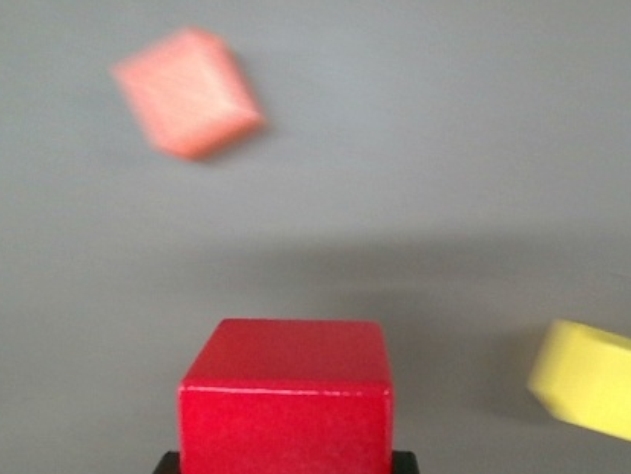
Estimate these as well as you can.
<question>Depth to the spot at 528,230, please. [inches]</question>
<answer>Roughly 14.2 inches from the viewpoint.</answer>
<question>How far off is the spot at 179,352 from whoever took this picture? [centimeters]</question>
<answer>About 37.6 centimeters from the camera.</answer>
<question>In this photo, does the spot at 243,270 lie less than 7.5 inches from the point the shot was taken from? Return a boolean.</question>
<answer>false</answer>
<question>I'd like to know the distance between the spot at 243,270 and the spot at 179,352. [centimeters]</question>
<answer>Around 6.8 centimeters.</answer>
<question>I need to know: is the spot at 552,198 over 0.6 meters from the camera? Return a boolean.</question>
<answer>false</answer>
